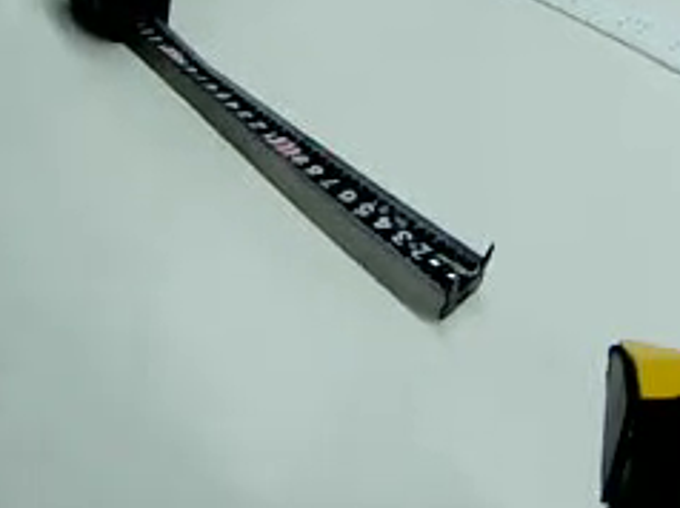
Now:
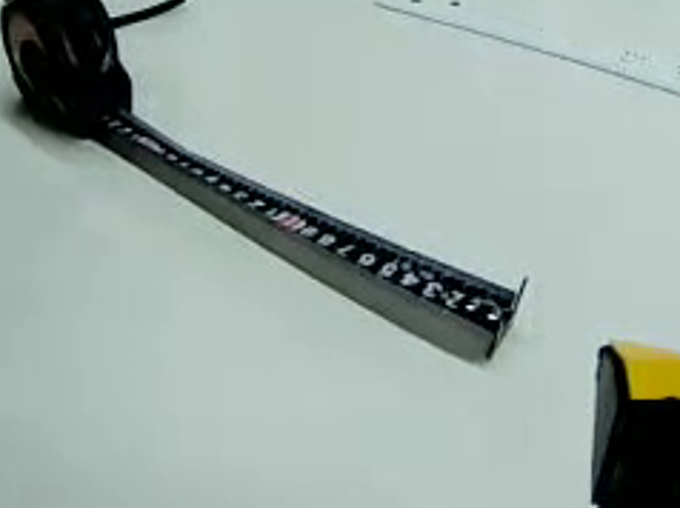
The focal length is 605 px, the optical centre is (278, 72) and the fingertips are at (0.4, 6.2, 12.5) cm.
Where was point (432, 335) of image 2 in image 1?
[392, 283]
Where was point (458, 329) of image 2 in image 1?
[417, 281]
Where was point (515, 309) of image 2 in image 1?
[479, 275]
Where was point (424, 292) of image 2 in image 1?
[393, 238]
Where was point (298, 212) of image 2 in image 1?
[295, 139]
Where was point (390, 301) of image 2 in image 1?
[359, 241]
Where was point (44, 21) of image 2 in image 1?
out of view
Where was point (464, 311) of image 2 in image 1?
[426, 265]
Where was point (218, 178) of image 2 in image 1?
[229, 95]
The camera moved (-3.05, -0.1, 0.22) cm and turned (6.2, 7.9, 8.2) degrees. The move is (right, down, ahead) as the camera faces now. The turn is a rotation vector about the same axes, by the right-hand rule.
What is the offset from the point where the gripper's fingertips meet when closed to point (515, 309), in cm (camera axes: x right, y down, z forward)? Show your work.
Match in image 1: (479, 275)
Lens distortion: too large to triangulate
Depth by eye ≈ 19.8 cm
Right of the camera ≈ 8.7 cm
Down from the camera ≈ 8.7 cm
Offset = (right, down, depth) − fingertips = (8.7, 8.7, 19.8) − (0.4, 6.2, 12.5) = (8.3, 2.5, 7.3) cm
Between the fingers? no
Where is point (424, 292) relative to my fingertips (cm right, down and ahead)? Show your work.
Match in image 1: (393, 238)
Lens distortion: noticeable, but triangulation still works here
Corrected for the turn = (393, 238) rotated by (-6.2, -7.9, -8.2) degrees = (338, 294)
Shift in x = 338 − 424 = -86 px
Pixels from centre = 338 − 278 = 60 px
Depth = (focal length × move right − pixels from centre × move ahead) / shift = (605 × (-3.05) − 60 × 0.22) / (-86) = (-1845.25 − 13.2) / (-86) = -1858.45 / (-86) = 21.6 cm
Right of the camera ≈ 5.6 cm
Down from the camera ≈ 8.4 cm
Offset = (right, down, depth) − fingertips = (5.6, 8.4, 21.6) − (0.4, 6.2, 12.5) = (5.2, 2.2, 9.1) cm
Between the fingers? no
